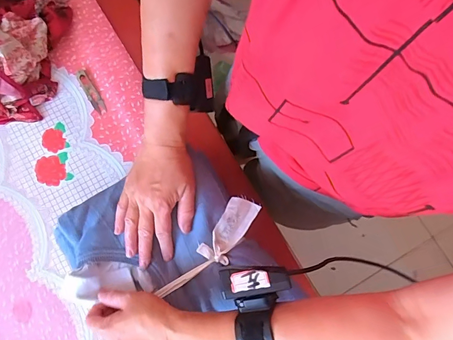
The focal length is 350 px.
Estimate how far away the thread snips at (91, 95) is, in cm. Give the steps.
Edge pixels: (79, 70), (104, 113)
True size ~ 9.4 cm
Size in pixels = sqrt((104 - 79)**2 + (113 - 70)**2) = 50 px
Distance from the camera = focal length * true size / size in pixels = 350 * 9.4 / 50 = 65.8 cm
